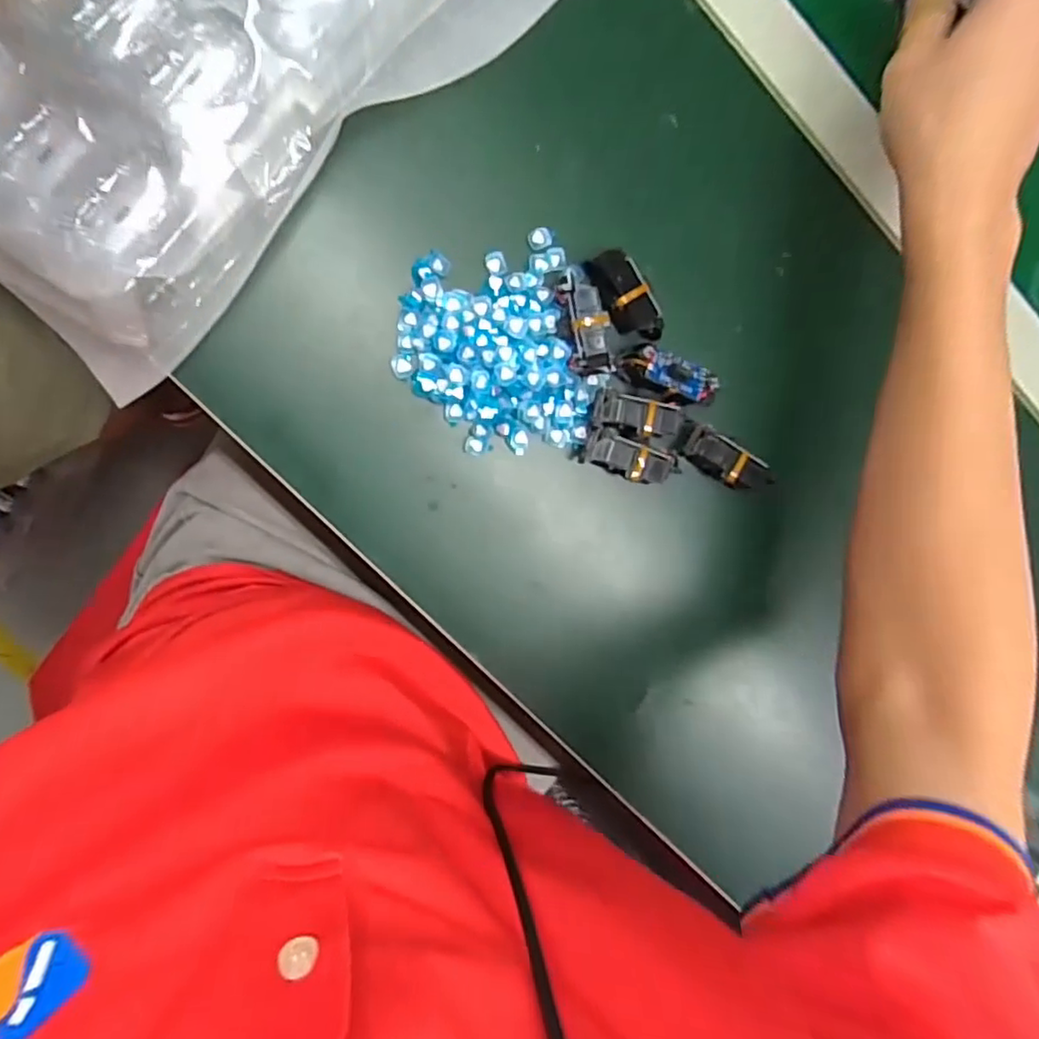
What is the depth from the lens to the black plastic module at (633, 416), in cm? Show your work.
Edge pixels: (593, 404), (680, 428)
Real size across the line of sight ≈ 4.9 cm
Size in pixels = √((680 - 593)² + (428 - 404)²) = 90 px
Focal length ≈ 630 px
Depth = focal length · real size / size in pixels = 630 · 4.9 / 90 = 34.3 cm
